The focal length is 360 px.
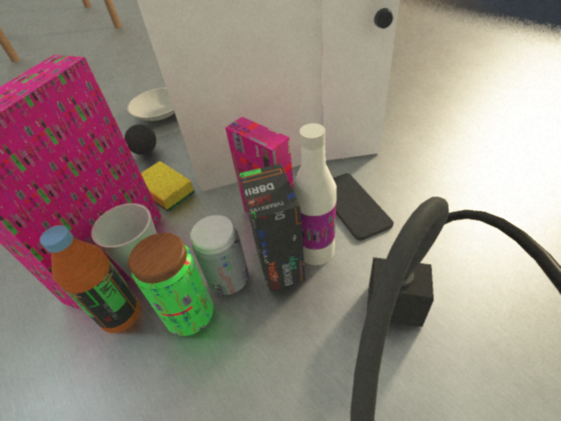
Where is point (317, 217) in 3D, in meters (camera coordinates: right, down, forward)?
(0.051, 0.010, 0.494)

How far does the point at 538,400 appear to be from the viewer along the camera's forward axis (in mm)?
419

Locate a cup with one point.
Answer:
(122, 231)

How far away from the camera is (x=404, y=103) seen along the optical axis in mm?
871

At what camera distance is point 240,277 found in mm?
534

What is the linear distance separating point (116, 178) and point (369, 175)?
0.450 meters

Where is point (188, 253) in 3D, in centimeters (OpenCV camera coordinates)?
(-11.3, 5.2, 44.6)

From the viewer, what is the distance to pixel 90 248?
44.7 cm

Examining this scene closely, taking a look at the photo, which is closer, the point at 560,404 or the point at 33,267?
the point at 560,404

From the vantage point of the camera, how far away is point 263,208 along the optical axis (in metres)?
0.440

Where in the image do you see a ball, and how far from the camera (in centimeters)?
(140, 139), 77.3 centimeters

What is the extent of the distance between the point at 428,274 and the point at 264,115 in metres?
0.377

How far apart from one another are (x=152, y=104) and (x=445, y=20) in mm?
966

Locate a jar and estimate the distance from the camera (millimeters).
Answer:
[171, 282], 420 millimeters

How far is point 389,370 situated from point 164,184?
49.7 cm

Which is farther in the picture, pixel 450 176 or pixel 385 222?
pixel 450 176

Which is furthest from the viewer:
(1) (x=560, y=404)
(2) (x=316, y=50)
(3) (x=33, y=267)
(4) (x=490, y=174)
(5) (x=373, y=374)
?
(4) (x=490, y=174)

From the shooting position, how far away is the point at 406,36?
3.702 feet

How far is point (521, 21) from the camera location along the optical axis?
1128 mm

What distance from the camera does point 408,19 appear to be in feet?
3.993

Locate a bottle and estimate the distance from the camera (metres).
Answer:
(90, 280), 0.441 metres
